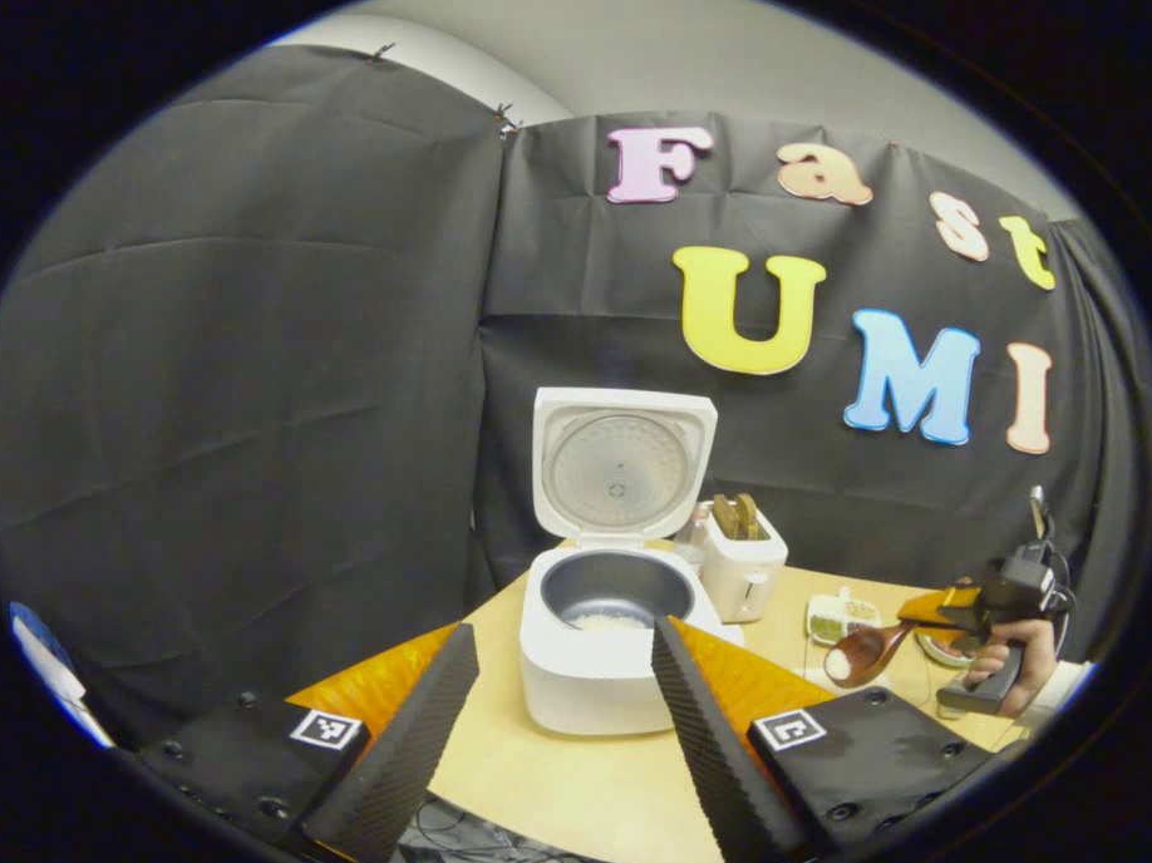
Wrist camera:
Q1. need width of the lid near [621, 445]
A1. Looks like 258 mm.

